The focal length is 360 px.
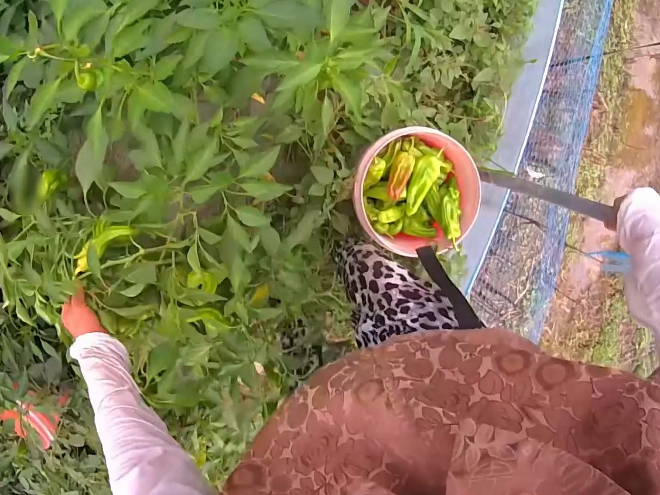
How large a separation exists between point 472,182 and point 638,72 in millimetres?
2291

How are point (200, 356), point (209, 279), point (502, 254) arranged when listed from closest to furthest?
point (209, 279), point (200, 356), point (502, 254)

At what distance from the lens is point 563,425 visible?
172mm

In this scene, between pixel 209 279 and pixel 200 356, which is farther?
pixel 200 356

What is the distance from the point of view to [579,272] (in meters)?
2.007

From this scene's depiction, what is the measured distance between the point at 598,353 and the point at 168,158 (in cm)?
313.3

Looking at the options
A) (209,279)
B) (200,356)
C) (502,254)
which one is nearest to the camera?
(209,279)

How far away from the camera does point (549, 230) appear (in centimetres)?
160.3

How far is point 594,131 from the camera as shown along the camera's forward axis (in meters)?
1.475

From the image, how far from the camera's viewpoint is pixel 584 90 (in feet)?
4.447

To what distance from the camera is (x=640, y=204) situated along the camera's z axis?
1.173ft

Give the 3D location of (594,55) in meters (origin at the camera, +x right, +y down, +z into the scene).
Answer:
(1.377, -0.995, 1.302)

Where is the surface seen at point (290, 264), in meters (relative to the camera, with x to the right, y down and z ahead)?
(-0.070, 0.030, 0.638)

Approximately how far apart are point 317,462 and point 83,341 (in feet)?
1.184

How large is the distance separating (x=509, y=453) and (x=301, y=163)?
3.275 feet

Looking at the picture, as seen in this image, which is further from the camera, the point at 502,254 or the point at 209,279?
the point at 502,254

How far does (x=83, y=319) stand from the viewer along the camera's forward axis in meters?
0.416

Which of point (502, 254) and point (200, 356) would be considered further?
point (502, 254)

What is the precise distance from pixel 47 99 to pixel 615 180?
2949 millimetres

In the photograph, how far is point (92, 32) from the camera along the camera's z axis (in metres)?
0.407

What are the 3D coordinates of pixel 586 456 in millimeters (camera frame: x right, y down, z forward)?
(145, 126, 143)

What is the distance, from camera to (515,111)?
3.145 ft

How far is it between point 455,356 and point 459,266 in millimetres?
775
